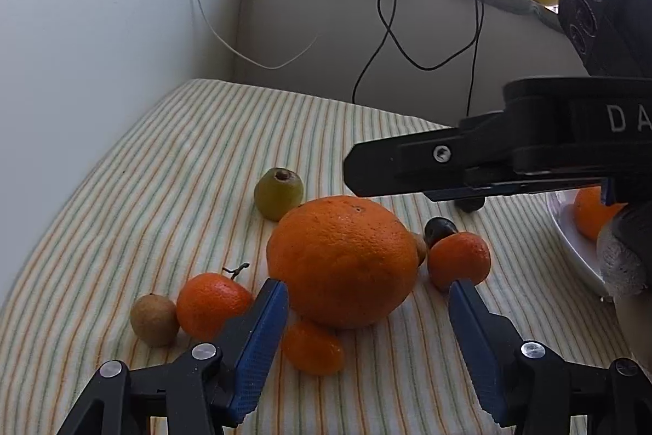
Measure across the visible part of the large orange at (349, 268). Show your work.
Real size ≈ 6.5 cm
Opposite edges: (294, 209), (390, 312)
Size in pixels = √((390 - 294)² + (312 - 209)²) = 141 px
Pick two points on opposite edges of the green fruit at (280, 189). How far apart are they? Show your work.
Real size ≈ 3.4 cm
Opposite edges: (257, 207), (299, 176)
Size in pixels = √((299 - 257)² + (207 - 176)²) = 52 px
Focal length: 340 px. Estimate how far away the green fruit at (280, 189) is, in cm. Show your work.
Depth = focal length × real size / size in pixels = 340 × 3.4 / 52 = 22.2 cm
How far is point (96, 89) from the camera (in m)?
0.180
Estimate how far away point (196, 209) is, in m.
0.200
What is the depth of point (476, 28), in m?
0.484
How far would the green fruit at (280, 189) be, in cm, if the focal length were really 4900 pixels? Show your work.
Depth = focal length × real size / size in pixels = 4900 × 3.4 / 52 = 320.4 cm
